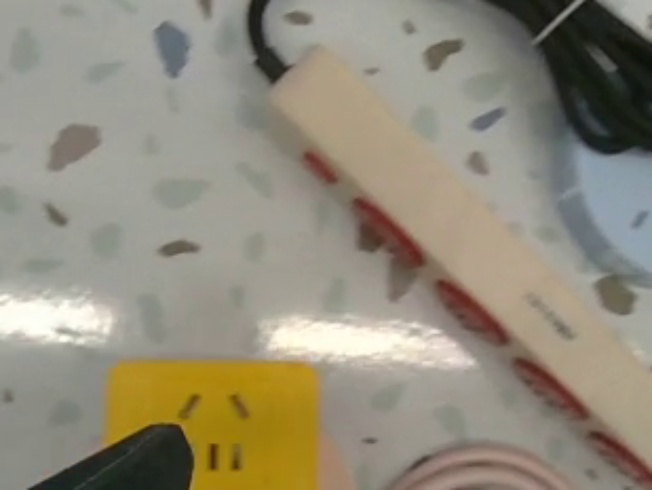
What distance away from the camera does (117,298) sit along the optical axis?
325 millimetres

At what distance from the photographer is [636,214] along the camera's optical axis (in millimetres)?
321

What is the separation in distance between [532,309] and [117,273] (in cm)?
15.7

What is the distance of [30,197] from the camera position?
1.071 ft

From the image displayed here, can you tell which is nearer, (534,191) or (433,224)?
(433,224)

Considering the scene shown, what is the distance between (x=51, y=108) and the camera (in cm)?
33.1

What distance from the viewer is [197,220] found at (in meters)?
0.33

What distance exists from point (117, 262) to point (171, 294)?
23 millimetres

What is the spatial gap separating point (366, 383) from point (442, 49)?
14.4 cm

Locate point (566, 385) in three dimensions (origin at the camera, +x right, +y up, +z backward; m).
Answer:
(0.090, -0.052, -0.296)

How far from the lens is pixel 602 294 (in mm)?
348

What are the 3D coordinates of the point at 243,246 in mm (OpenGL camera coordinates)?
(-31, -1, -333)

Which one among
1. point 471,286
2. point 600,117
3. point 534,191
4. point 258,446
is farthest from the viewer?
point 534,191

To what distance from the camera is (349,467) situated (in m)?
0.33

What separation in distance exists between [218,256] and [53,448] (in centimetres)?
9.2

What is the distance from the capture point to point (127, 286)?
1.071 ft

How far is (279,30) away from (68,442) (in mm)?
178

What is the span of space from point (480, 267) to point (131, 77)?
0.15 meters

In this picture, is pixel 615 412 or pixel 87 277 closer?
pixel 615 412

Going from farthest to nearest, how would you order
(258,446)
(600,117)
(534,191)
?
(534,191) → (600,117) → (258,446)

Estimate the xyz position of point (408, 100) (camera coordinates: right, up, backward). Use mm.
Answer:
(35, 60, -347)

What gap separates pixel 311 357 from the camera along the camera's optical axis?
33.1cm

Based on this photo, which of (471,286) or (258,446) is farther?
(471,286)
